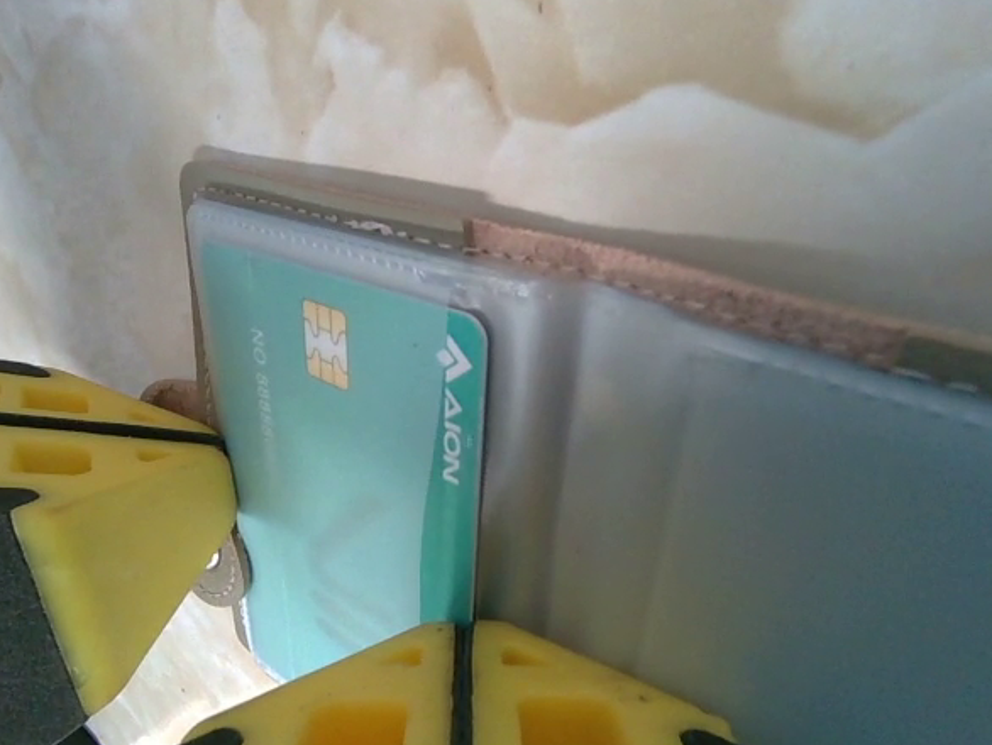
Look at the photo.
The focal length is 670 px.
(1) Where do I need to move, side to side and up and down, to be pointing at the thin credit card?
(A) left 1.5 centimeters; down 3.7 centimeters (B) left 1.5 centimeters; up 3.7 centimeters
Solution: (B)
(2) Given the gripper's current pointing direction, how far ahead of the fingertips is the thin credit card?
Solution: 1.2 centimeters
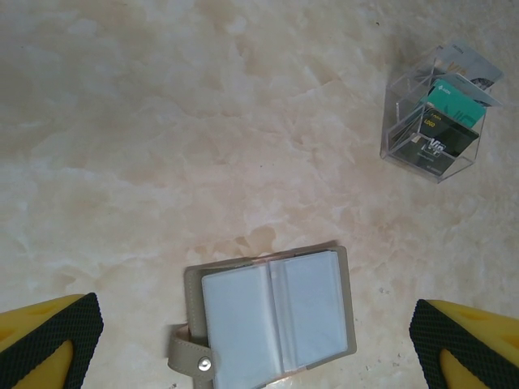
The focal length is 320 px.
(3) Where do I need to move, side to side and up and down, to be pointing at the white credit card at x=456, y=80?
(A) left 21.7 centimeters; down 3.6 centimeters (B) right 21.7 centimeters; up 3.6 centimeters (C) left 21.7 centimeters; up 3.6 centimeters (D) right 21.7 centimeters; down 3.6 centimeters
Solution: (B)
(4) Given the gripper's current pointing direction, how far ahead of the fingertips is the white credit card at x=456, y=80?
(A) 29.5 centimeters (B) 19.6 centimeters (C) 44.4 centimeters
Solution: (A)
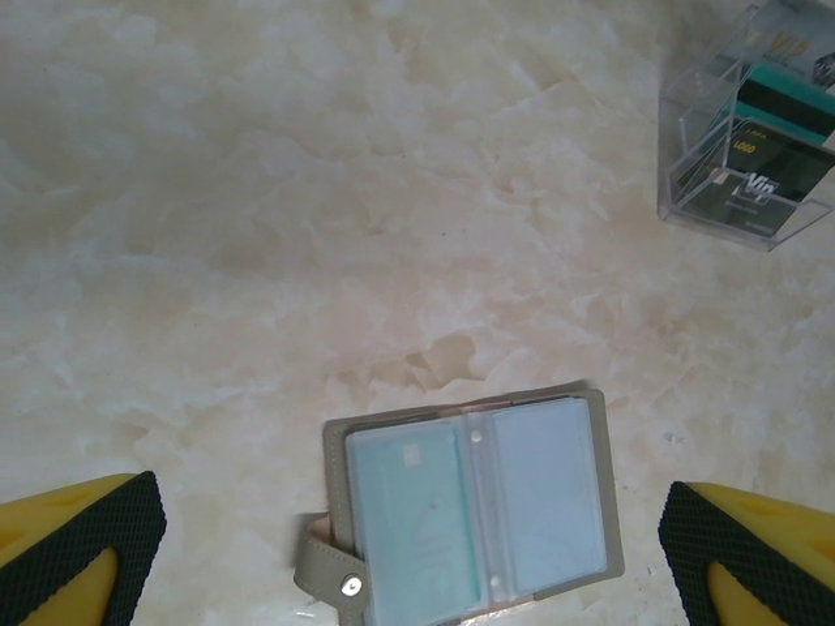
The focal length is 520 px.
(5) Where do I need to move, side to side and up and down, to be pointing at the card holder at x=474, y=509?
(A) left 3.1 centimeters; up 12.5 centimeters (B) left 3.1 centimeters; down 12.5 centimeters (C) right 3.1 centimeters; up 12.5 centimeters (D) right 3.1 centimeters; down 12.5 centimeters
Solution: (D)
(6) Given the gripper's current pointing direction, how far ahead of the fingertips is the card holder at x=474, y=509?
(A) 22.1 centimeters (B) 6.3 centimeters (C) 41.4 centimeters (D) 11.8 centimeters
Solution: (D)
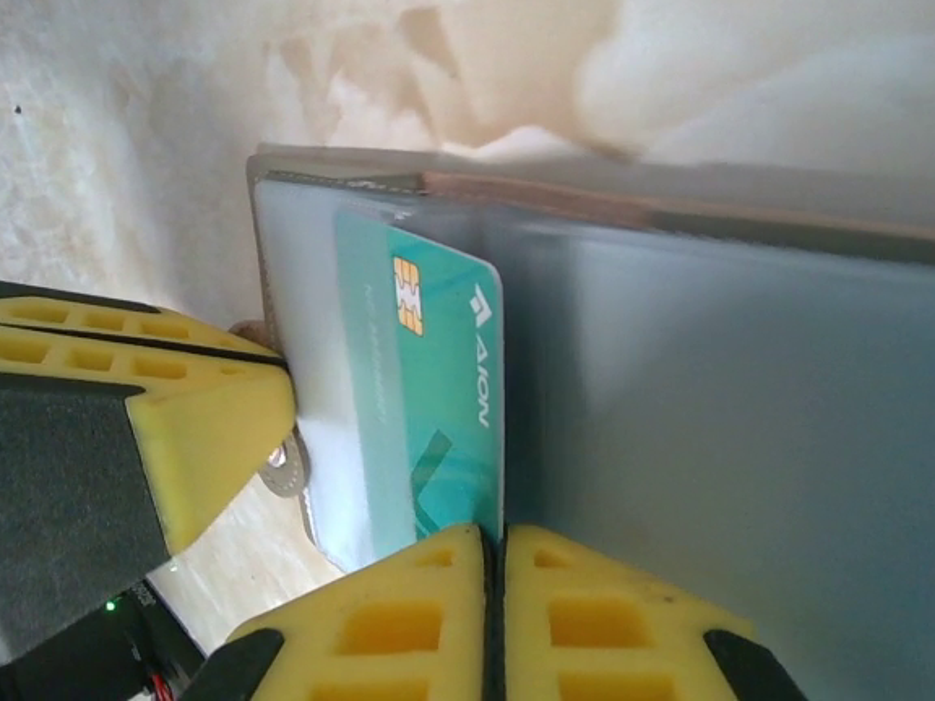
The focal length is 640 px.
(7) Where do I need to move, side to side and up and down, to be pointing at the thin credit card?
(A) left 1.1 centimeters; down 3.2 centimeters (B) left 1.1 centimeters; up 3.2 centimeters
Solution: (B)
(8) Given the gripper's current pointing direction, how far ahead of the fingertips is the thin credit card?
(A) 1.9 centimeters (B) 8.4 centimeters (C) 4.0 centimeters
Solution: (A)
